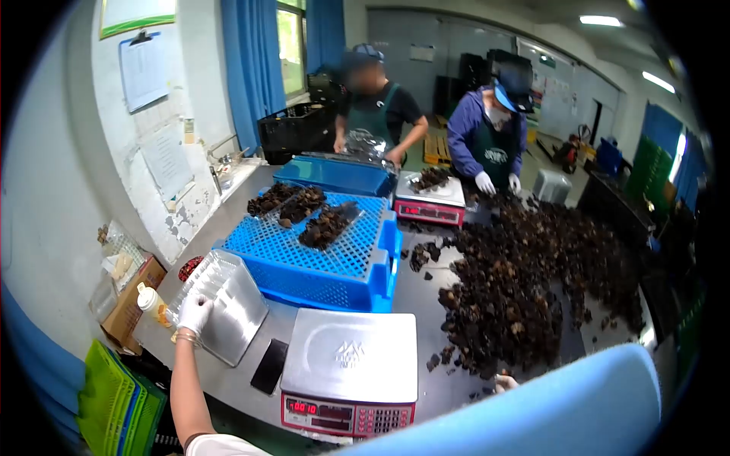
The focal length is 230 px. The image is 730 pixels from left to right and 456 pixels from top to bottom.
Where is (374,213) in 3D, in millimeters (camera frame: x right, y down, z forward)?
(55, -57, 728)

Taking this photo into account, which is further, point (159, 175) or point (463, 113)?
point (463, 113)

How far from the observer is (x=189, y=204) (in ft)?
2.866

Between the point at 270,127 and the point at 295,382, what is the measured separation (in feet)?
5.207

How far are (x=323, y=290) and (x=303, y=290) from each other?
2.53 inches

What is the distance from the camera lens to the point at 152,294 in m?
0.517

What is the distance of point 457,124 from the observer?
1024 millimetres

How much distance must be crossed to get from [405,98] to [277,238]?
3.206ft

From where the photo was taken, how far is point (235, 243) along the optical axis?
661 mm

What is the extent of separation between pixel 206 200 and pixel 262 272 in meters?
0.667

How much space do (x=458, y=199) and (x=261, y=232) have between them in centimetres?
76.8

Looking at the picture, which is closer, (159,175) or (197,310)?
(197,310)

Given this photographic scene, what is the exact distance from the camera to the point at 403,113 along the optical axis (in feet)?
3.712

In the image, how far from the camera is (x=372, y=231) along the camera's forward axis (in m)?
0.673

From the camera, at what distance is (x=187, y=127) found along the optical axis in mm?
791

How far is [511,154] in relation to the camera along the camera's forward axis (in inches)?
40.93

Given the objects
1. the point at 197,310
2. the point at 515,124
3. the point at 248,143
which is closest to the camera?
the point at 197,310

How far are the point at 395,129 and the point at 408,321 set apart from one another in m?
1.020

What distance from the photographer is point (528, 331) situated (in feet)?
1.546

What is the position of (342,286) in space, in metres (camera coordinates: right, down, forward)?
(-0.035, 0.142, 0.588)

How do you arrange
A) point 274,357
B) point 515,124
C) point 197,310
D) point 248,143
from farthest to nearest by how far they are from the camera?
point 248,143 → point 515,124 → point 274,357 → point 197,310

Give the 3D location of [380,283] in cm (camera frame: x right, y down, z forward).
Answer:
(6.5, 14.2, 62.1)

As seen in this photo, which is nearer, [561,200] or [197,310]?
[197,310]
